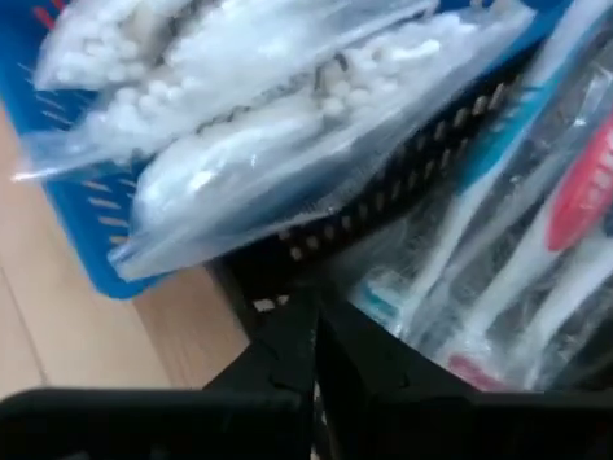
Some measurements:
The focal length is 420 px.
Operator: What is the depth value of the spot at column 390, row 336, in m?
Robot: 0.078 meters
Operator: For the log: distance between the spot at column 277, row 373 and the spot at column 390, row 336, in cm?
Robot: 2.5 centimeters
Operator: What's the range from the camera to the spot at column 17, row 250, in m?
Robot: 0.167 meters
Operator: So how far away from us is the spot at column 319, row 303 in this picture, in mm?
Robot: 93 millimeters
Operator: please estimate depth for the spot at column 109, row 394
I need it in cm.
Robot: 3.4 centimeters
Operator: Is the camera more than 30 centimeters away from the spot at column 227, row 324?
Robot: No
